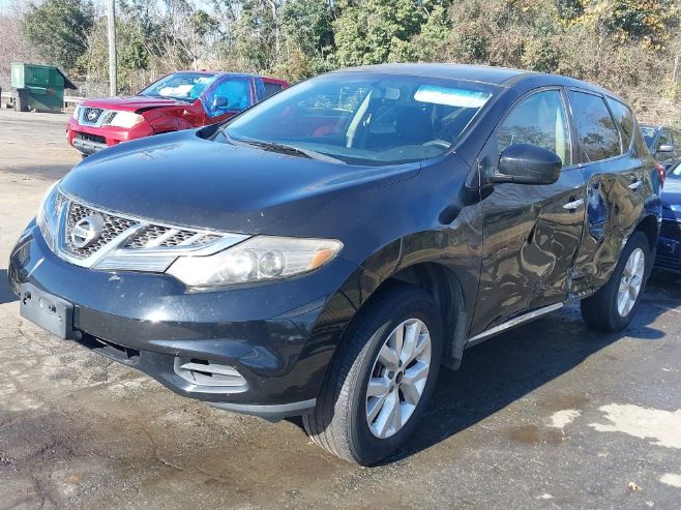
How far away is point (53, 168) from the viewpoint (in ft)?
38.0

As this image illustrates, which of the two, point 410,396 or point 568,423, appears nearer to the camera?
point 410,396

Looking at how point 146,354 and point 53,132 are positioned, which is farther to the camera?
point 53,132

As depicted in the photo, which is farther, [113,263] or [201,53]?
[201,53]

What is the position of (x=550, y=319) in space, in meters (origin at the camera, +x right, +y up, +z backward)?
(1.67, -0.51, -5.86)

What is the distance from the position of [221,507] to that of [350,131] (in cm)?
203

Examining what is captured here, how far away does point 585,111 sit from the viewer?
188 inches

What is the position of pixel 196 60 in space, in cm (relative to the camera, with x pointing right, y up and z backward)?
(-628, 846, -3134)

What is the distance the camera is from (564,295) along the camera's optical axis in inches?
179

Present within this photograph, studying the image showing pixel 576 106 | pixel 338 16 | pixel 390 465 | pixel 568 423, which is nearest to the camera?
pixel 390 465

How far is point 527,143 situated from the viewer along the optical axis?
12.9 feet

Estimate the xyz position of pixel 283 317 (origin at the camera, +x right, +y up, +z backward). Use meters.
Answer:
(-0.21, -0.23, -2.70)

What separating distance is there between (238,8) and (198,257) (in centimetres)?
2942

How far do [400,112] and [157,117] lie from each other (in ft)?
22.9

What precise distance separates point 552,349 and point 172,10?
31.0 meters

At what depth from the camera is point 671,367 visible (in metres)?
5.01

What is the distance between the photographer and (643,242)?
5.69 m

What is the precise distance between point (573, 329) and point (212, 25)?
28.0 m

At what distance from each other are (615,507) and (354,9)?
71.4 ft

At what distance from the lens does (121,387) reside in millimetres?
3843

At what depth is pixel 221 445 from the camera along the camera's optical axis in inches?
133

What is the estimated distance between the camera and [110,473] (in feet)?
9.97

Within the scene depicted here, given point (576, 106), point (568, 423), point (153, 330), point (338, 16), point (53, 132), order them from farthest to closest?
point (338, 16) > point (53, 132) > point (576, 106) > point (568, 423) > point (153, 330)
